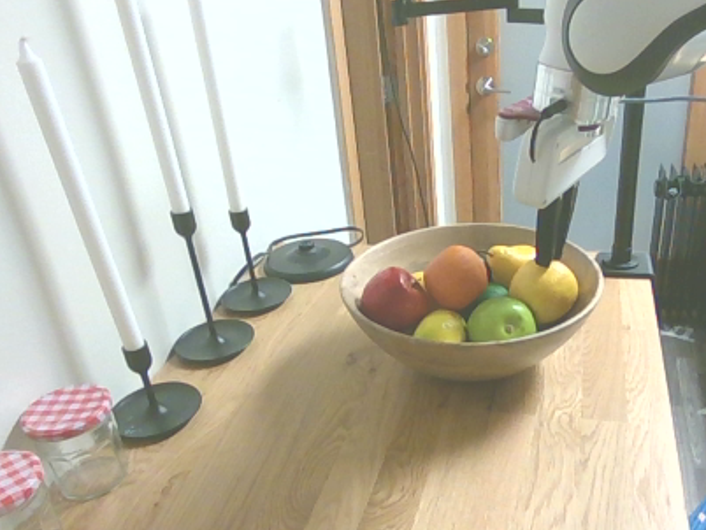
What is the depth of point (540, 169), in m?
0.660
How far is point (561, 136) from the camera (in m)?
0.658
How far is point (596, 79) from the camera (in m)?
0.559
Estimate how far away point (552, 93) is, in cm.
68.0
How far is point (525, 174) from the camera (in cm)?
66.9
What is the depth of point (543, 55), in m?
0.680
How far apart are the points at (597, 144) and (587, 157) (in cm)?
3.3
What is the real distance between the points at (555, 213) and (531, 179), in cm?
8.5
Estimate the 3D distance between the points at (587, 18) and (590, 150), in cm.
23.2
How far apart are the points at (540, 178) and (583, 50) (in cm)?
14.1
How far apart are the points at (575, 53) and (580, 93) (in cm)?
11.4
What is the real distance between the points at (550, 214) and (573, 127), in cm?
10.1
